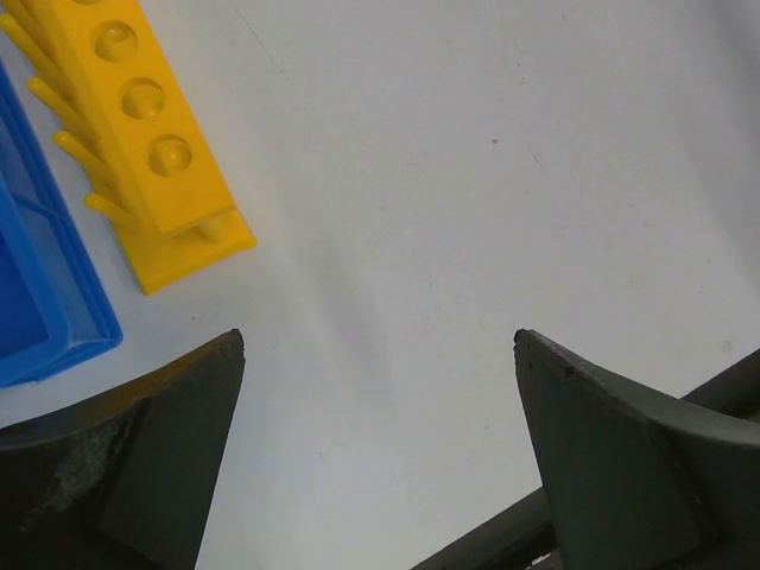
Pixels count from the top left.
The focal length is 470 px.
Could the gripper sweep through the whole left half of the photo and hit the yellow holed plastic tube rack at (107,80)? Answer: yes
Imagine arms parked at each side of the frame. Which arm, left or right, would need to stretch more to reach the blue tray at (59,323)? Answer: right
